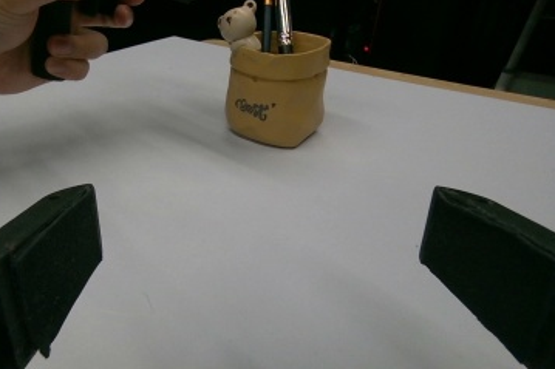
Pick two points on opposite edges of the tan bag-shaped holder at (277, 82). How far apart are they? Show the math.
Actual size ≈ 7.4 cm
Edges: (229, 84), (321, 92)
Size in pixels = √((321 − 229)² + (92 − 84)²) = 92 px
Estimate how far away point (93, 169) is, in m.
0.27
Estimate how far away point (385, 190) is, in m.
0.23
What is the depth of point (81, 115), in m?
0.36
